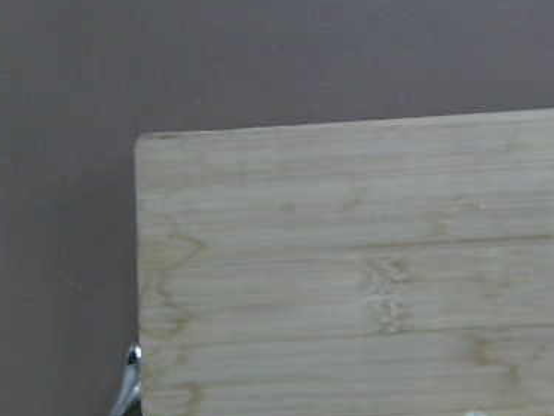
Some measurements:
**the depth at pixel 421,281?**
7.8 in

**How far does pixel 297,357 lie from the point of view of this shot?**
7.8 in

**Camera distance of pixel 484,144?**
7.9 in

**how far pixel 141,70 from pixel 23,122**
1.7 in

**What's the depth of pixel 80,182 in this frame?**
9.0 in

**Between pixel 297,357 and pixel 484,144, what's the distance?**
3.3 in

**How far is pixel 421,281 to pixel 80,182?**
4.5 in

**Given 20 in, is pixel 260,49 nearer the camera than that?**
Yes

